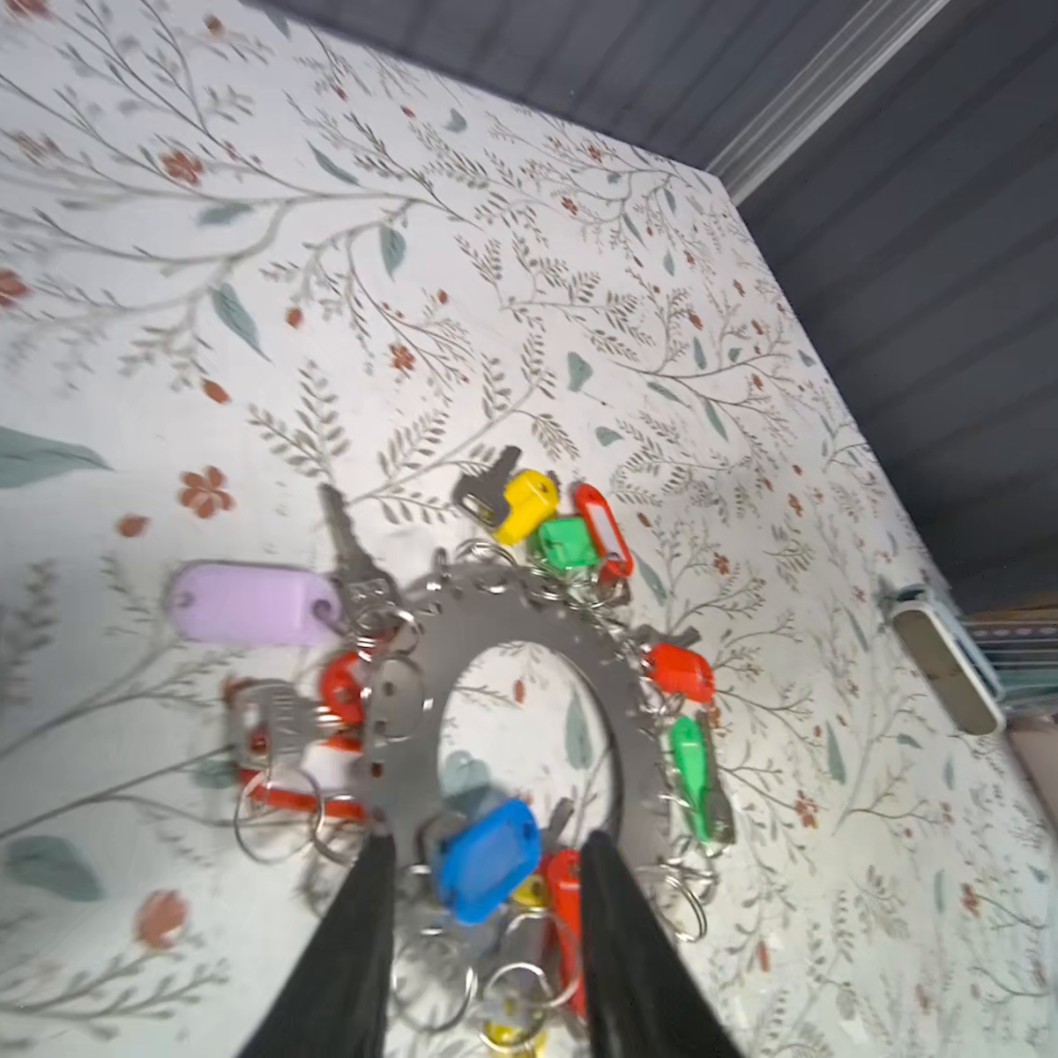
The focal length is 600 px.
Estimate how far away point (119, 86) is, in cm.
23.1
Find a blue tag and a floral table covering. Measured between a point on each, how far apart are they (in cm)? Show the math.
Blue tag: at (493, 857), depth ≈ 18.5 cm
Floral table covering: at (75, 273), depth ≈ 19.3 cm
Difference across the image ≈ 22.0 cm
Depth difference = 19.3 - 18.5 = 0.8 cm
Straight-line distance = √(difference across the image² + depth difference²) = √(22.0² + 0.8²) = 22.0 cm
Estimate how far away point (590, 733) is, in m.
0.243
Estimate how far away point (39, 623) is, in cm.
15.3
